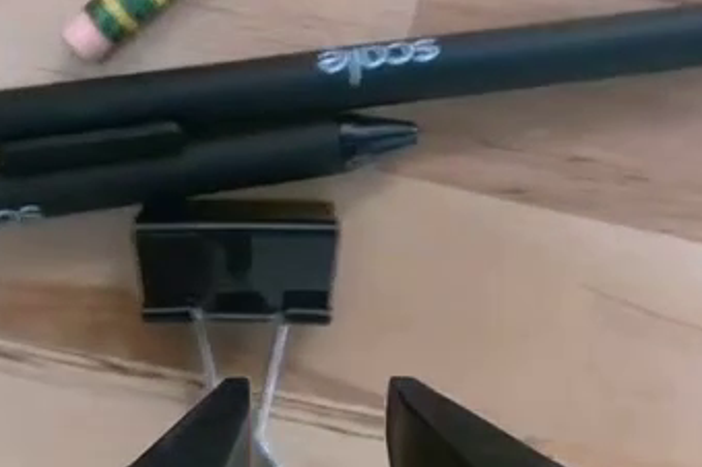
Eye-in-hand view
If some code reports x(the pink eraser at [87, 38]) > x(the black clip at [234, 259]) for this photo, which way across the image, left or right, does its x-axis run?
left
Would it be false to say the black clip at [234, 259] is to the right of the pink eraser at [87, 38] from the camera's view?
no
If a level laser beam moves upward across the image from its bottom, which of the black clip at [234, 259] or the pink eraser at [87, 38] does it cross first?
the black clip
